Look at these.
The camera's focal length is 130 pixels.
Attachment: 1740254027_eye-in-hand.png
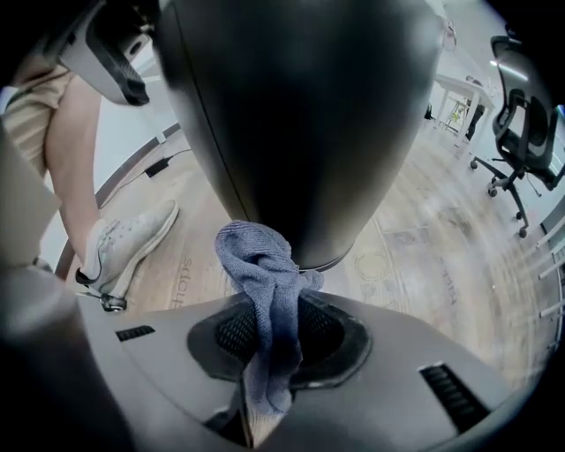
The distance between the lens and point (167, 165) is 51 centimetres.
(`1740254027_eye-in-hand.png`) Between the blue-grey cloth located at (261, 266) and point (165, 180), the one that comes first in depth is the blue-grey cloth located at (261, 266).
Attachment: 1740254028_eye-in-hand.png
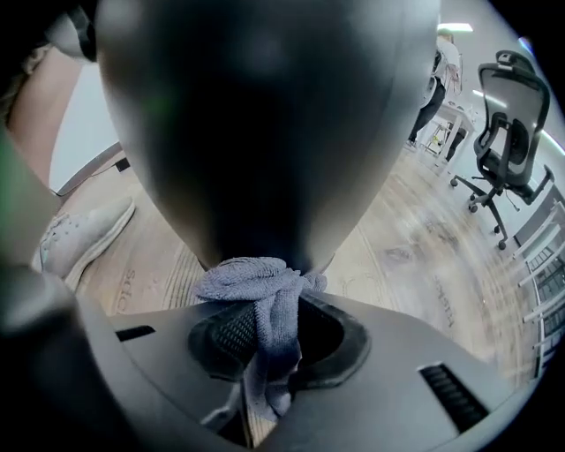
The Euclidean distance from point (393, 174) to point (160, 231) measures 72 centimetres.
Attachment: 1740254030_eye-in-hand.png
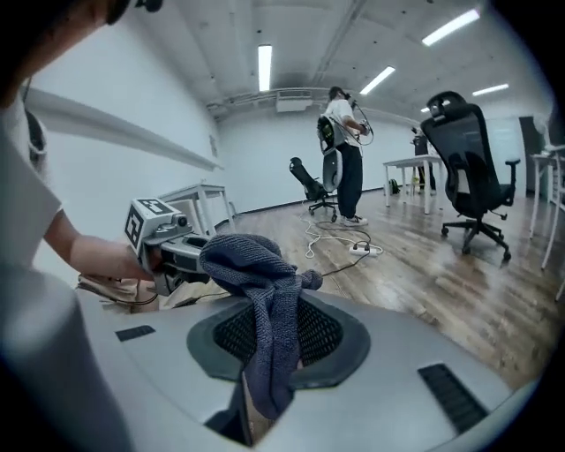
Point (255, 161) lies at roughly 356 centimetres from the camera.
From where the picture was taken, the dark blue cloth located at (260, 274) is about 9 centimetres away.
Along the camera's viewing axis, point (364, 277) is 67 centimetres out.
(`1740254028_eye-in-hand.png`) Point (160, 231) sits 18 centimetres from the camera.
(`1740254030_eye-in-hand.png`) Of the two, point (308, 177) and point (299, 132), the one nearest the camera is point (308, 177).
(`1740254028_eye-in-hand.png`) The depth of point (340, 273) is 16 centimetres.
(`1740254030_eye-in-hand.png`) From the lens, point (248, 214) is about 364 centimetres away.
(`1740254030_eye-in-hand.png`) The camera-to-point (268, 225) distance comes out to 222 centimetres.
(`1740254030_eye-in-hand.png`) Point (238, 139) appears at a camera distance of 334 centimetres.
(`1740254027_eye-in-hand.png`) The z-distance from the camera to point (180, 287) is 19 centimetres.
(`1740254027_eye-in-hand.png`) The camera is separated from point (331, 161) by 6 centimetres.
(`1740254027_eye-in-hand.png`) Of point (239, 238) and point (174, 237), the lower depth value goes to point (239, 238).
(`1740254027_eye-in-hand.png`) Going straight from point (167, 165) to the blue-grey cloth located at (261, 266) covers 76 centimetres.
